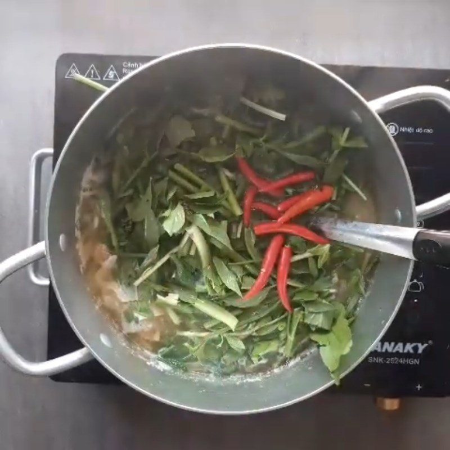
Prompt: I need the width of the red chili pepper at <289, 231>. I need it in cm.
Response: 0.9 cm

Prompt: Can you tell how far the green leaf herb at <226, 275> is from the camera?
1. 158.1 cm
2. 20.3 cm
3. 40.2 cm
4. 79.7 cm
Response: 4. 79.7 cm

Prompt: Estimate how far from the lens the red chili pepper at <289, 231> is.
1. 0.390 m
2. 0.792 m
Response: 2. 0.792 m

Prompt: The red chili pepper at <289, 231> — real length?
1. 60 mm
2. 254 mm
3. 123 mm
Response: 1. 60 mm

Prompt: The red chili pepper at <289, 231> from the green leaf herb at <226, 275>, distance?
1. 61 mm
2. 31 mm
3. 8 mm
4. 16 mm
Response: 1. 61 mm

